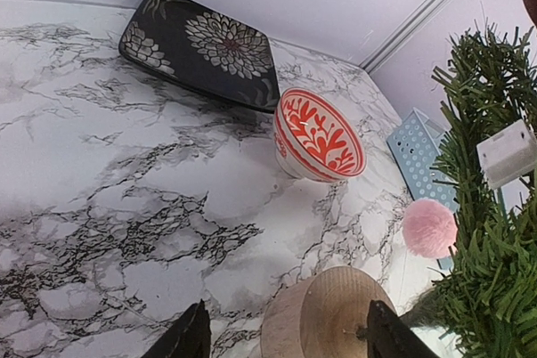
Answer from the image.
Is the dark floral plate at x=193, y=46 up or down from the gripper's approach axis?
up
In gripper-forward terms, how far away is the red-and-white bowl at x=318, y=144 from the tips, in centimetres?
26.9 cm
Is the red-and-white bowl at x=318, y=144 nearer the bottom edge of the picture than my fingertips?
no
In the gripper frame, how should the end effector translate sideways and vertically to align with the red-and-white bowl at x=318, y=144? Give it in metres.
right by 0.037 m, down by 0.042 m
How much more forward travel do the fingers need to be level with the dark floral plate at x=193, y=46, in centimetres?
30.9 cm
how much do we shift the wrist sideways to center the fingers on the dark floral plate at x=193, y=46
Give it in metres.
left by 0.116 m
